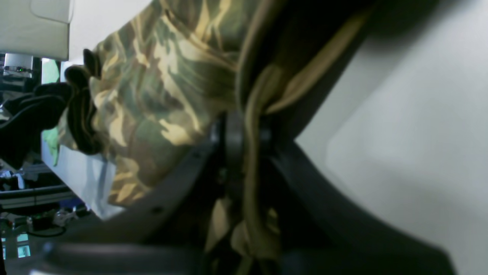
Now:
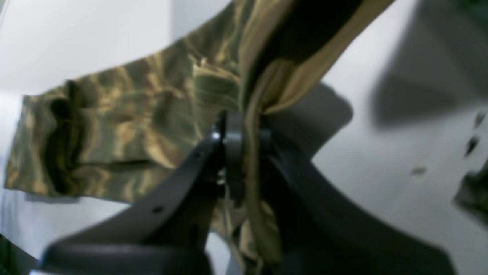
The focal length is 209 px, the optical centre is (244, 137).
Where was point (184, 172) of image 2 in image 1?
on the gripper
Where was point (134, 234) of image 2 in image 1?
on the gripper
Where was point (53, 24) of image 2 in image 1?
out of view
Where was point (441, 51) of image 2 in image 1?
out of view
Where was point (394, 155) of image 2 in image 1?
out of view
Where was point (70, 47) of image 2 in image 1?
out of view
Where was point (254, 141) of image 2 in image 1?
on the gripper
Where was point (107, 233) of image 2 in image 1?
on the gripper
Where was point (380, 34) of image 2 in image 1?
out of view
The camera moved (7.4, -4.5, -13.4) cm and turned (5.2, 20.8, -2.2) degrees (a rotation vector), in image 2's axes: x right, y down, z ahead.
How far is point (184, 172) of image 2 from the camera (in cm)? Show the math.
Same point in image 1: it moves with the camera, so can't triangulate
Depth by eye: about 7.5 cm
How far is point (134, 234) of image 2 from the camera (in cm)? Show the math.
Same point in image 1: it moves with the camera, so can't triangulate
Depth by eye: about 4.9 cm
